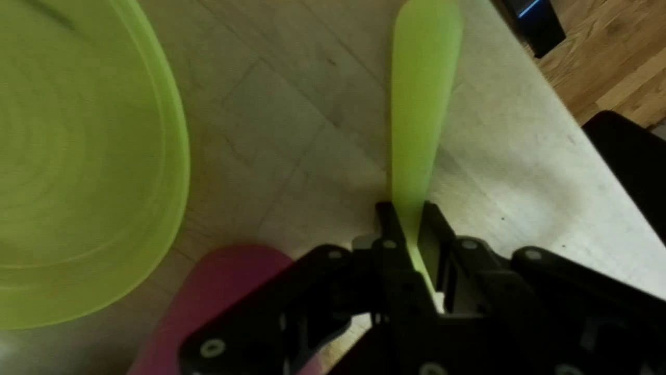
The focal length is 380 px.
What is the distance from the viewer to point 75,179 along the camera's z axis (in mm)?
153

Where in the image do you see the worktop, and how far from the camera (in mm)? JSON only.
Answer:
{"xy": [291, 120], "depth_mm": 145}

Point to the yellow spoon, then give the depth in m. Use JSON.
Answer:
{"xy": [425, 78], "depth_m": 0.134}

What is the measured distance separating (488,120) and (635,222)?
0.096 meters

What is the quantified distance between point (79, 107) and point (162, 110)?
29mm

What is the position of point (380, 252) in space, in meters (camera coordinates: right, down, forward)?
(0.014, 0.021, 0.123)

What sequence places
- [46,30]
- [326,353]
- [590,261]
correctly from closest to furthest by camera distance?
[46,30]
[590,261]
[326,353]

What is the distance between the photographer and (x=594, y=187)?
16.9 centimetres

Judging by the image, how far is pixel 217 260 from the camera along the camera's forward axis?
165mm

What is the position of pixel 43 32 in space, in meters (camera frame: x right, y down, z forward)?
(-0.095, -0.051, 0.125)

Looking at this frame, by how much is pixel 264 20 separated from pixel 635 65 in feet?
4.107

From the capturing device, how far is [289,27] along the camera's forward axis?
0.129 meters

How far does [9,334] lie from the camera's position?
0.195 metres

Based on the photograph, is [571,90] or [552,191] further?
[571,90]

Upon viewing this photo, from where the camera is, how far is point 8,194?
0.505 feet

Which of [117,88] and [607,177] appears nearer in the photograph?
[117,88]

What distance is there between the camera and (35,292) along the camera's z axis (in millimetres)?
168

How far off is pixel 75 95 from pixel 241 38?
0.207 feet

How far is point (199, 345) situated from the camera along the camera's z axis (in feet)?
0.273
